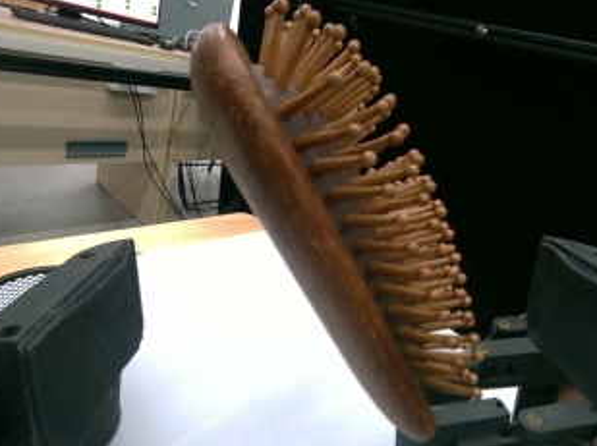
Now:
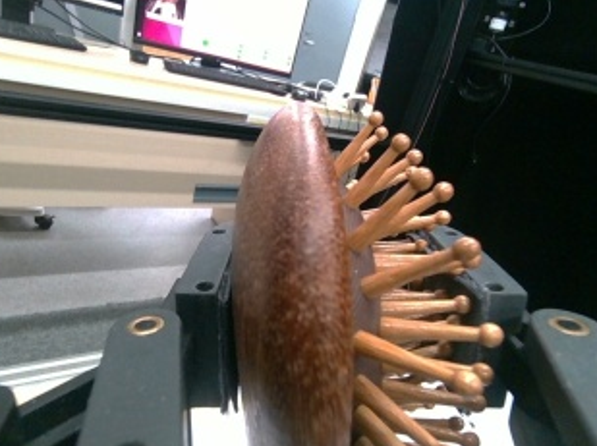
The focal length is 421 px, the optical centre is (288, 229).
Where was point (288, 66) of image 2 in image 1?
[154, 16]
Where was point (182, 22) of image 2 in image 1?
out of view
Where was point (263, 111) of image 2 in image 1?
[131, 57]
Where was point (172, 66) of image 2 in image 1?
[23, 14]
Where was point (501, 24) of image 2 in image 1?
out of view
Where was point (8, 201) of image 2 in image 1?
out of view
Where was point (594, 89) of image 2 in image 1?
[416, 24]
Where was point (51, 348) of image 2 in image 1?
out of view
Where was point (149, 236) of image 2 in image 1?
[26, 204]
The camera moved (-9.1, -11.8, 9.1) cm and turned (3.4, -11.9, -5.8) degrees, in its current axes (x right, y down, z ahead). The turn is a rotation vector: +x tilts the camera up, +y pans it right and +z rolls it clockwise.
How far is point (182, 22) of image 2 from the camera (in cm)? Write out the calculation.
Same point in image 1: out of view, so can't triangulate
Estimated depth ≈ 145.2 cm
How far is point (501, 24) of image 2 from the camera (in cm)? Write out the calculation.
Same point in image 1: out of view, so can't triangulate
Estimated depth ≈ 121.5 cm
